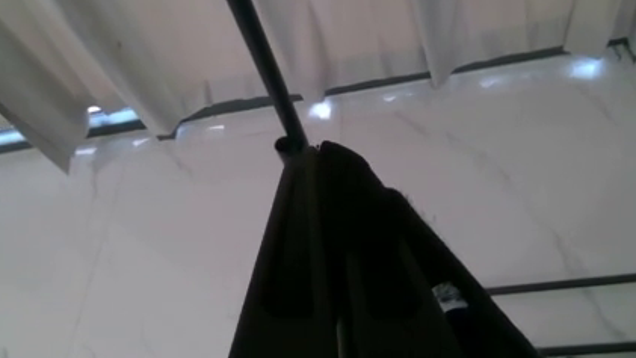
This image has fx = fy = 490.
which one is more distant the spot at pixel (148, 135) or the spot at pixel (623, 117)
spot at pixel (148, 135)
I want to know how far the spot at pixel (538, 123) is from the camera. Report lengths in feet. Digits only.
4.6
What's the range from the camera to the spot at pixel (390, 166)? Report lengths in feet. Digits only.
4.7
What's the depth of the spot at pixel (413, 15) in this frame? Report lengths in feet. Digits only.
4.6
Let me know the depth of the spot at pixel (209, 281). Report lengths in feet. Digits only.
4.5
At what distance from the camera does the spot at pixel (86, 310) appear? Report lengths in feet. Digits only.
4.6
